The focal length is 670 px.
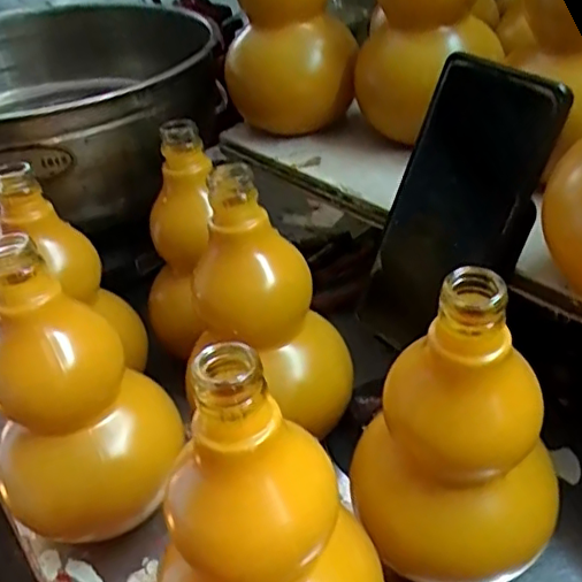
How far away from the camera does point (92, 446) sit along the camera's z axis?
1.163 feet

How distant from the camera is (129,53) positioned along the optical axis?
637mm

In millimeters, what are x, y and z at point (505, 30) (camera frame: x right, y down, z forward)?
(153, -185, 474)

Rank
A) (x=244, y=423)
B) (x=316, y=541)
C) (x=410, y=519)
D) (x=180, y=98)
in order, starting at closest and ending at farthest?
(x=244, y=423), (x=316, y=541), (x=410, y=519), (x=180, y=98)

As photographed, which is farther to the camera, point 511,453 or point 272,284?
point 272,284

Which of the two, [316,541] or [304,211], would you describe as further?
[304,211]

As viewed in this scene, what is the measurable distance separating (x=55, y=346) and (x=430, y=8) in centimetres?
30.2

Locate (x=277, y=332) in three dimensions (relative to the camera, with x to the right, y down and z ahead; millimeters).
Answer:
(-7, 24, 380)

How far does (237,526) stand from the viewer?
0.827ft

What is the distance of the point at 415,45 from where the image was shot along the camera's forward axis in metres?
0.437

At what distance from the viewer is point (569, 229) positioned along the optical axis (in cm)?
29.8

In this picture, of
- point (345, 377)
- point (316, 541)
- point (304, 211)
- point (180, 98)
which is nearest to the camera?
point (316, 541)

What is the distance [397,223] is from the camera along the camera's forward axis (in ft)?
1.296

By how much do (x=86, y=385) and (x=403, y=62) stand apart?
28.8 cm

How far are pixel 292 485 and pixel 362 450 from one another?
10.3cm

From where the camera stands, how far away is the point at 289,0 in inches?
18.54

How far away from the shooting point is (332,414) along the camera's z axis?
40.5 centimetres

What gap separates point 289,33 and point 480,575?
0.379m

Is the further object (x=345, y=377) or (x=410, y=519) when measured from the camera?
(x=345, y=377)

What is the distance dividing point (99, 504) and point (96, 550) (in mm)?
33

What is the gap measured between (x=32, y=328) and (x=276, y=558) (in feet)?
0.502

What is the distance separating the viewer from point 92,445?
354 mm

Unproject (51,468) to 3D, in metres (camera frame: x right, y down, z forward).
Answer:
(-0.127, 0.094, 0.358)
